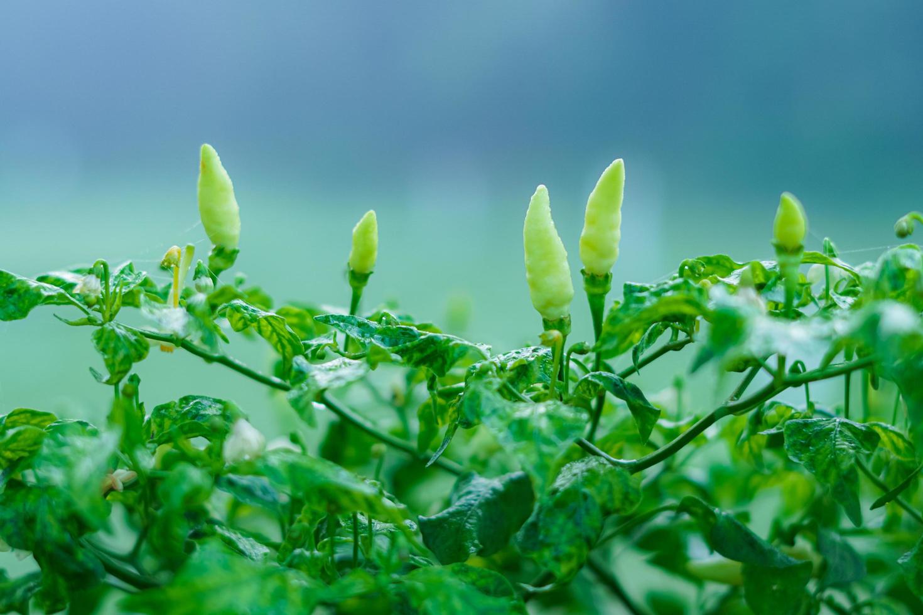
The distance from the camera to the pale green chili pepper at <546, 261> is 27 centimeters.
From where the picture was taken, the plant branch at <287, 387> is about 29 centimeters away.
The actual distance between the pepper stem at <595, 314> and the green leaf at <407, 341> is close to 5 centimeters.
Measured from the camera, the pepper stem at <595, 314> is 28 centimeters away.
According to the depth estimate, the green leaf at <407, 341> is 25 centimeters from the camera.
